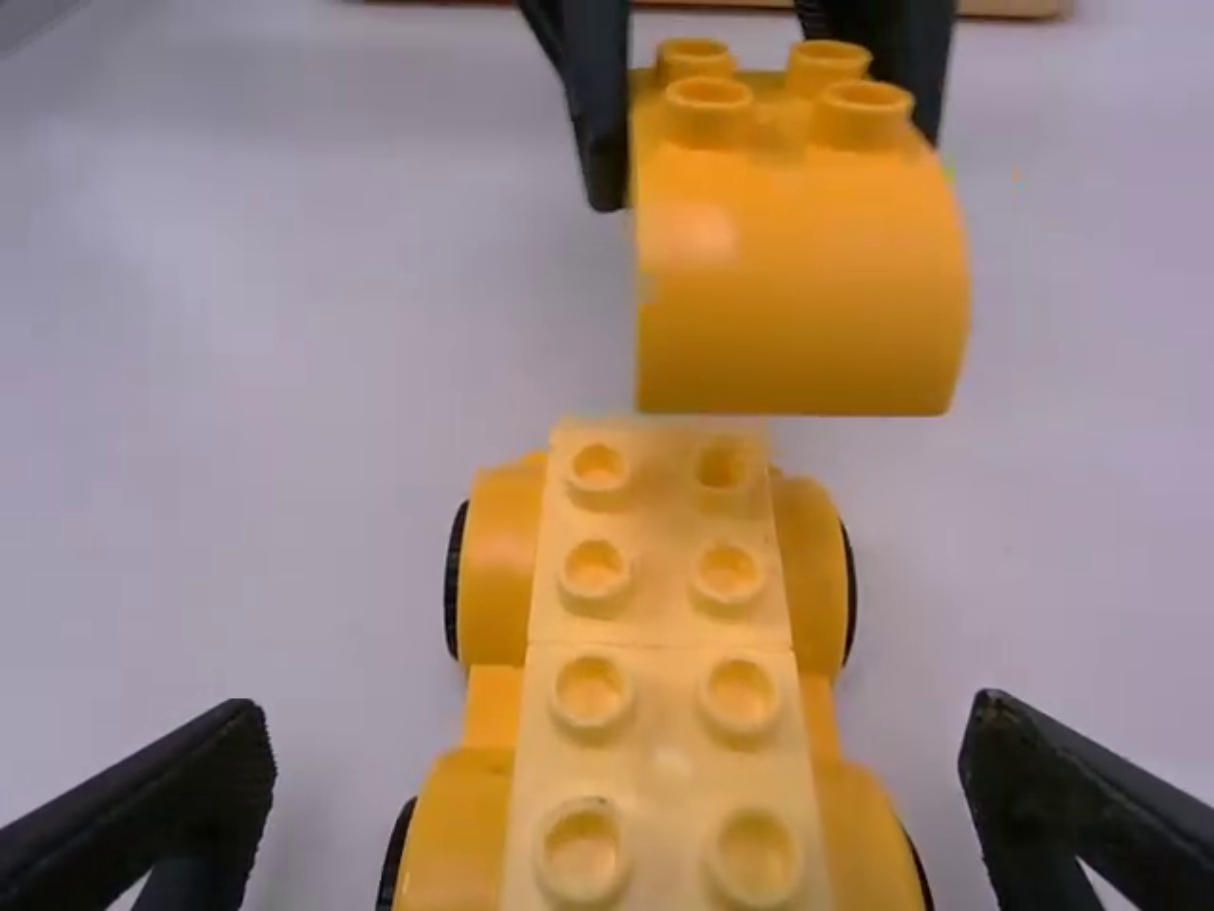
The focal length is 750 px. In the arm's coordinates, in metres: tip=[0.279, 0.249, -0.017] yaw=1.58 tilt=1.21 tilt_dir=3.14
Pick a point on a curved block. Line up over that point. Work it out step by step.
Curved block: at (799, 285)
Where the gripper would land: (614, 737)
Gap right in the picture ≈ 0.015 m
Gap up in the picture ≈ 0.020 m
Picture right, in the arm's axes = (cos(yaw), sin(yaw)) = (cos(1.58), sin(1.58)) = (-0.009, 1.000)
Picture up, in the arm's axes = (-sin(yaw), cos(yaw)) = (-1.000, -0.009)
Move = gap right · picture right + gap up · picture up = 0.015 · (-0.009, 1.000) + 0.020 · (-1.000, -0.009) = (-0.020, 0.015) m
New position = tip + move = (0.279, 0.249) + (-0.020, 0.015) = (0.259, 0.264) m
Distance to move = √((-0.020)² + 0.015²) = 0.025 m
Lined up already (within 0.02 m)? 0.025 ≥ 0.02, so no
